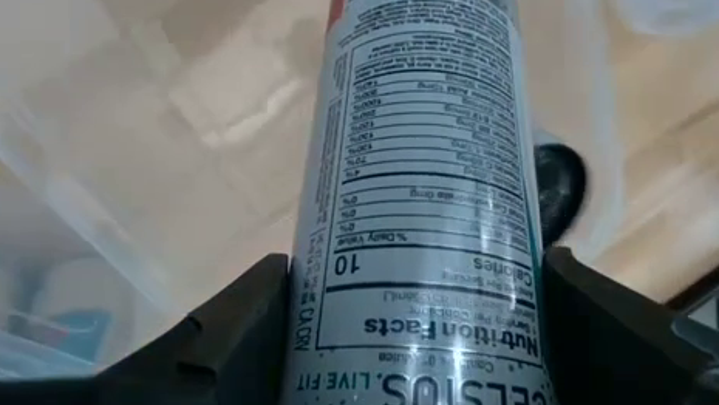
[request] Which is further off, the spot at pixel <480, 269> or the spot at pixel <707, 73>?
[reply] spot at pixel <707, 73>
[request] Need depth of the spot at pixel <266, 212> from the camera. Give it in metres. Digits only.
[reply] 0.339
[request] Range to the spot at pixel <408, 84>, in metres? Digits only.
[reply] 0.105
